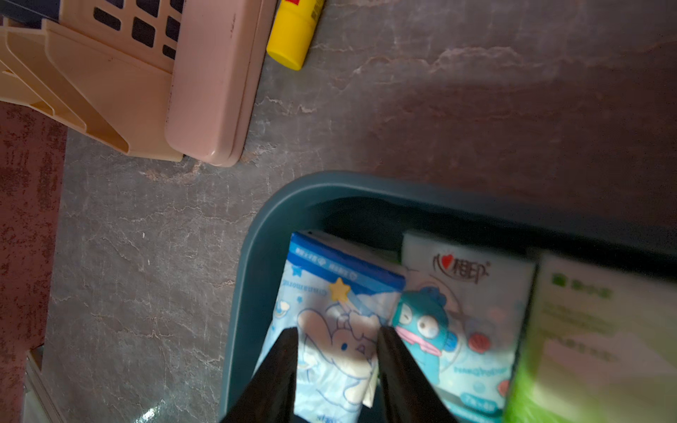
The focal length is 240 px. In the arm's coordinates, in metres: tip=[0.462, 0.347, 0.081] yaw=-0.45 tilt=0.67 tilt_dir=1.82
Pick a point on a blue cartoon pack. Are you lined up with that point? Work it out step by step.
Blue cartoon pack: at (459, 313)
Where the gripper would land, going straight down: (336, 341)
Gap right in the picture: about 0.044 m
Gap up in the picture: about 0.008 m
Picture right, in the arm's axes = (cos(yaw), sin(yaw)) = (cos(-0.45), sin(-0.45)) = (0.900, -0.435)
Picture up, in the arm's axes = (-sin(yaw), cos(yaw)) = (0.435, 0.900)
Move = gap right * picture right + gap up * picture up = 0.044 * (0.900, -0.435) + 0.008 * (0.435, 0.900) = (0.043, -0.012) m
Goal = tip + move = (0.462, 0.347) + (0.043, -0.012) = (0.505, 0.335) m
Distance to move = sqrt(0.043^2 + (-0.012)^2) = 0.045 m
Lined up (within 0.02 m)? 0.045 >= 0.02, so no
